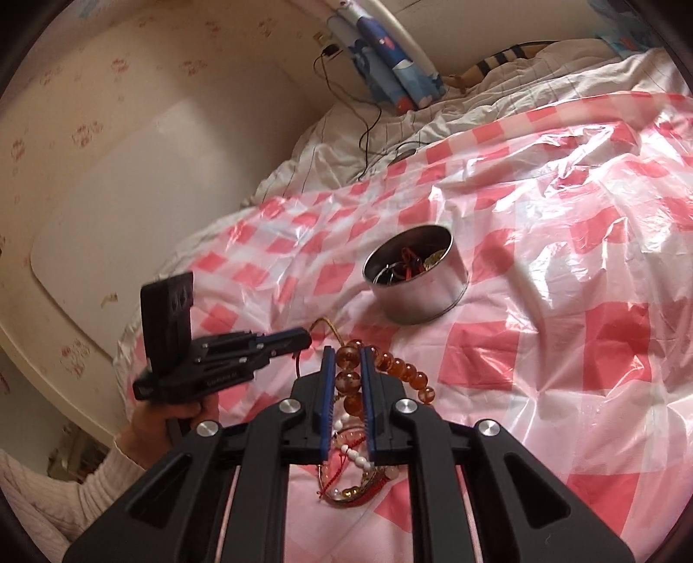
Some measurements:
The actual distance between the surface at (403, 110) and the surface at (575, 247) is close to 0.758 m.
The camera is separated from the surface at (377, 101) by 0.762 m.
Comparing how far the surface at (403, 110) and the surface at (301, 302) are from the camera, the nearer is the surface at (301, 302).
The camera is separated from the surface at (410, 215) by 0.350 m.
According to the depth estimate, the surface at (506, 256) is 0.206 m from the camera.
